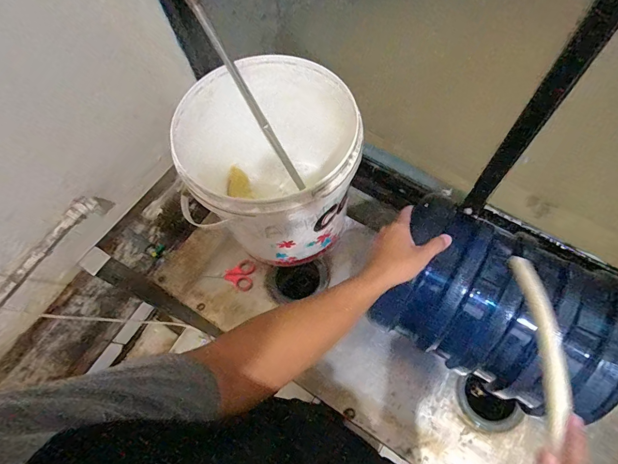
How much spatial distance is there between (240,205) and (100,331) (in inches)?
39.02

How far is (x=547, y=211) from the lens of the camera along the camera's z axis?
39.14 inches

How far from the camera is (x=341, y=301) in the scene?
46.2 centimetres

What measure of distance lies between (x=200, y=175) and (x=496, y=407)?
750 millimetres

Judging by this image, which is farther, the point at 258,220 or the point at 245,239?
the point at 245,239

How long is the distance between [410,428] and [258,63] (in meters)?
0.73

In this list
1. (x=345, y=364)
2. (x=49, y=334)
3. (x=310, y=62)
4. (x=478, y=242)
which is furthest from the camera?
(x=49, y=334)

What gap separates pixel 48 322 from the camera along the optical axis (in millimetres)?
1066

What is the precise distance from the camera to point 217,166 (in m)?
0.80

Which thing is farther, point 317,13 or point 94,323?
point 94,323

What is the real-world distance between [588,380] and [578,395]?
24 mm

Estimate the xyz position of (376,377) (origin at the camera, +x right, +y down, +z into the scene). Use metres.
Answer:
(0.134, 0.286, 0.702)

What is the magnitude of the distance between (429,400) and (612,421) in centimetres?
34.5

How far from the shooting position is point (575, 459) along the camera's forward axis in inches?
11.91

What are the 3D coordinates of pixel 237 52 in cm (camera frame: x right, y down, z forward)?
(-13.3, -33.9, 69.7)

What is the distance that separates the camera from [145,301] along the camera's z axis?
53.72 inches

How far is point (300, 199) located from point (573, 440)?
41.2 centimetres

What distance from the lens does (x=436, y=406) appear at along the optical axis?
2.180 feet

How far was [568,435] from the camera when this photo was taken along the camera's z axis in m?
0.32

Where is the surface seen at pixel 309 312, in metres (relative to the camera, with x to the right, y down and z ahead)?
(0.001, 0.100, 0.446)

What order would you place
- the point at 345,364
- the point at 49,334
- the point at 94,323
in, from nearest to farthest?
the point at 345,364
the point at 49,334
the point at 94,323

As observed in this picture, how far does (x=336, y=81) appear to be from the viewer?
0.63 meters

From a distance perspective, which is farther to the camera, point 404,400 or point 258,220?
point 404,400
